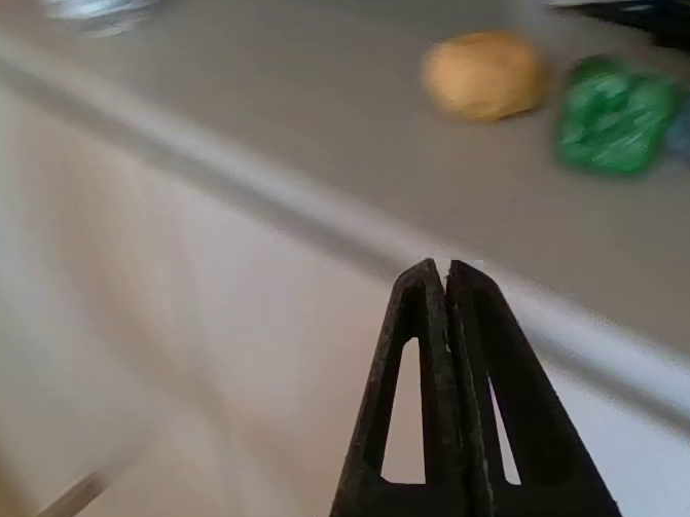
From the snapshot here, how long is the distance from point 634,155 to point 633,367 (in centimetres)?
14.5

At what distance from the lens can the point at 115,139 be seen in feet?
1.729

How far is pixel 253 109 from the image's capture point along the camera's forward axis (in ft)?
1.522

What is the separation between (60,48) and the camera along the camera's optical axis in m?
0.545

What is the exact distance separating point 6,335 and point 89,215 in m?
0.553

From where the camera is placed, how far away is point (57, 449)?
131.5 cm

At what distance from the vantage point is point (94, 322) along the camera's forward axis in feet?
2.565

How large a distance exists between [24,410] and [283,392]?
0.821 m

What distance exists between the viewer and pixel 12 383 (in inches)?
46.20

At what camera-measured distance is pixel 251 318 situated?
554 mm

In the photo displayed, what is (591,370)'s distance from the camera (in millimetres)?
355

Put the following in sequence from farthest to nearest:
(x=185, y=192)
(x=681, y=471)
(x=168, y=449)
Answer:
(x=168, y=449), (x=185, y=192), (x=681, y=471)

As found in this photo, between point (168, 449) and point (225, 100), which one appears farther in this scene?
point (168, 449)

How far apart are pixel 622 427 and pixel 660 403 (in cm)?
3.1

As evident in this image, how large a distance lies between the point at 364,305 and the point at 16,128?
0.363 meters

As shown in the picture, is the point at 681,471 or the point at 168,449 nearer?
the point at 681,471

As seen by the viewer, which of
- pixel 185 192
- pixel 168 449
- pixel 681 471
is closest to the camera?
pixel 681 471

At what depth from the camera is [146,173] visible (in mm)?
516

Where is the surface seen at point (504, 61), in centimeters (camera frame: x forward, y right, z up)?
(45.9, 11.1, 13.5)

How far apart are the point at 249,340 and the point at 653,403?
1.126 ft

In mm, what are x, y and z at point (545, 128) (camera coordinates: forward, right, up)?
(462, 141, 90)

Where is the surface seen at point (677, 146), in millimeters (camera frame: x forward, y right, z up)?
(431, 221, 74)

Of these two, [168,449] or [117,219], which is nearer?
[117,219]
